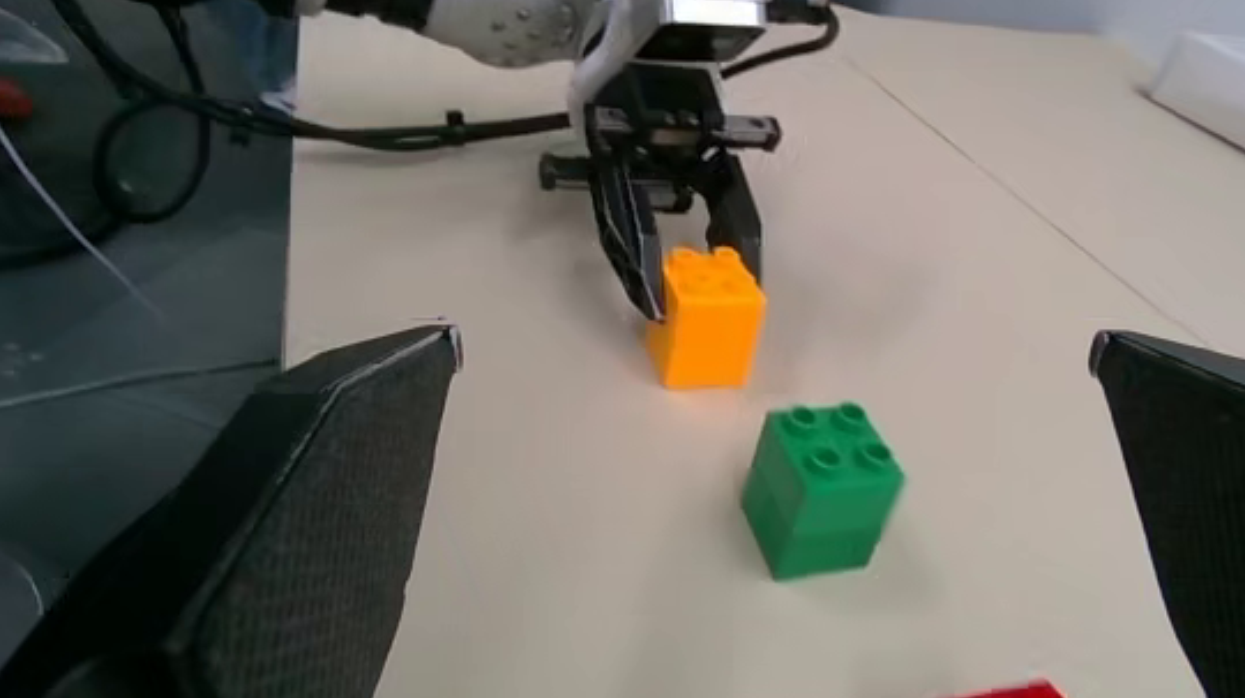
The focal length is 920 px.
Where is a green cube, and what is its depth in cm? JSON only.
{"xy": [821, 489], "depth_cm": 23.4}
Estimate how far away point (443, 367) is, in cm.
9.6
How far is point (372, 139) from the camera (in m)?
0.403
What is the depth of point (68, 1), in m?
0.327
